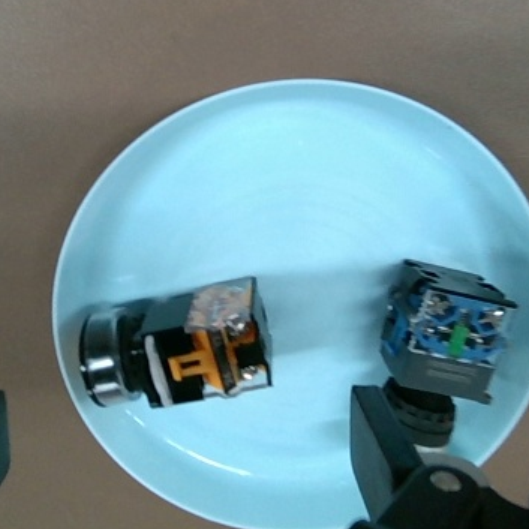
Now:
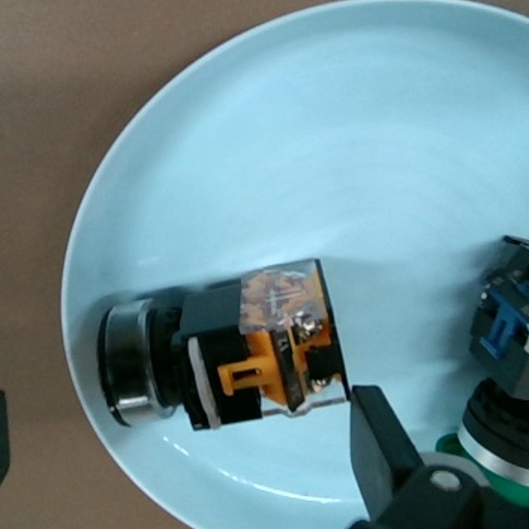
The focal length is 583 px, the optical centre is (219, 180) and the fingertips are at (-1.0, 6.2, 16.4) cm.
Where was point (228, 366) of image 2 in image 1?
[176, 358]
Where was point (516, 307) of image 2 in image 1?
[405, 316]
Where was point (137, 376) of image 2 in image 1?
[108, 367]
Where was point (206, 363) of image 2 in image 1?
[159, 355]
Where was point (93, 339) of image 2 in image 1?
[76, 338]
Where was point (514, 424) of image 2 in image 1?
[406, 409]
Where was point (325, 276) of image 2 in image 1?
[260, 290]
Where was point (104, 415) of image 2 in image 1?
[85, 399]
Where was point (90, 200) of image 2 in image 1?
[75, 229]
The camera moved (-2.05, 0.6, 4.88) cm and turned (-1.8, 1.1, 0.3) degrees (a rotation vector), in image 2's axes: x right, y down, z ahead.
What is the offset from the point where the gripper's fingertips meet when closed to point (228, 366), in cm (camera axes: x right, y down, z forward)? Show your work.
Match in image 1: (176, 358)
Lens distortion: small
With the camera's turn undone = (176, 358) rotated by (1.8, -1.1, -0.3) degrees = (166, 339)
Disparity in x = 166 - 228 = -62 px
Pixels from centre = 166 - 219 = -53 px
Depth = (focal length · move right - pixels from centre · move ahead) / disparity = (583 · (-2.05) - (-53) · 4.88) / (-62) = (-1195.15 - (-258.64)) / (-62) = -936.51 / (-62) = 15.1 cm
Right of the camera = (x - centre x) · depth / focal length = (228 - 219) · 15.1 / 583 = 0.2 cm
Down from the camera = (y - centre y) · depth / focal length = (366 - 180) · 15.1 / 583 = 4.8 cm
Offset = (right, down, depth) - fingertips = (0.2, 4.8, 15.1) - (-1.0, 6.2, 16.4) = (1.2, -1.4, -1.3) cm
Is that point where the fingertips would close? maybe
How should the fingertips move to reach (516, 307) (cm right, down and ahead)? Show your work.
Match in image 1: (405, 316)
Lens distortion: small
With the camera's turn undone = (405, 316) rotated by (1.8, -1.1, -0.3) degrees = (392, 295)
Disparity in x = 392 - 516 = -124 px
Pixels from centre = 392 - 219 = 173 px
Depth = (focal length · move right - pixels from centre · move ahead) / disparity = (583 · (-2.05) - 173 · 4.88) / (-124) = (-1195.15 - 844.24) / (-124) = -2039.39 / (-124) = 16.4 cm
Right of the camera = (x - centre x) · depth / focal length = (516 - 219) · 16.4 / 583 = 8.4 cm
Down from the camera = (y - centre y) · depth / focal length = (307 - 180) · 16.4 / 583 = 3.6 cm
Offset = (right, down, depth) - fingertips = (8.4, 3.6, 16.4) - (-1.0, 6.2, 16.4) = (9.4, -2.6, 0.0) cm
Is that point where the fingertips would close? no
